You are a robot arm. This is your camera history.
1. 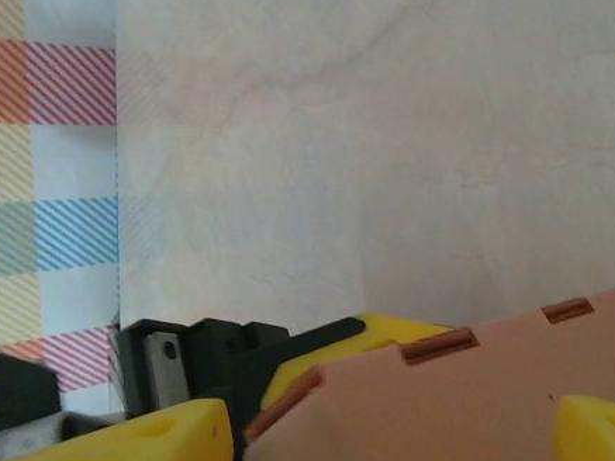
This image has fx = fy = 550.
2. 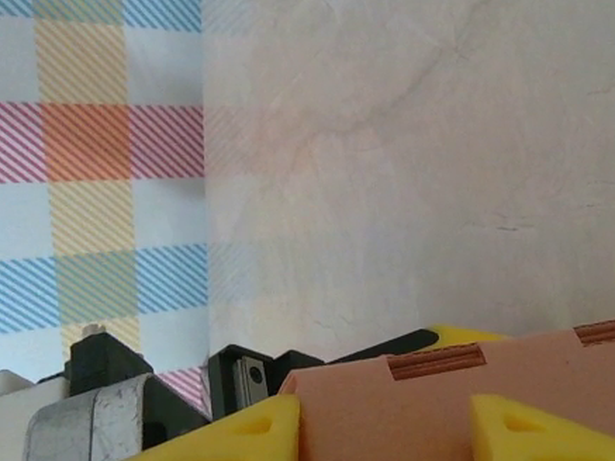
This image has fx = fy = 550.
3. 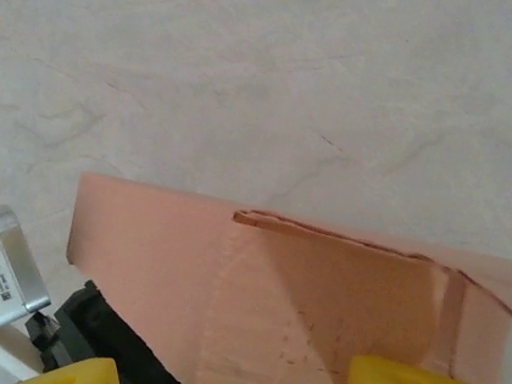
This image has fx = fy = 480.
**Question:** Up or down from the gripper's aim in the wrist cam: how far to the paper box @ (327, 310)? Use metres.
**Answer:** Nudge it 0.009 m up.

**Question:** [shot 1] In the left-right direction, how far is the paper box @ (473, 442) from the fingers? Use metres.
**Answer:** Approximately 0.016 m right.

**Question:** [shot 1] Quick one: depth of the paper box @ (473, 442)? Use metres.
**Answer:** Approximately 0.105 m.

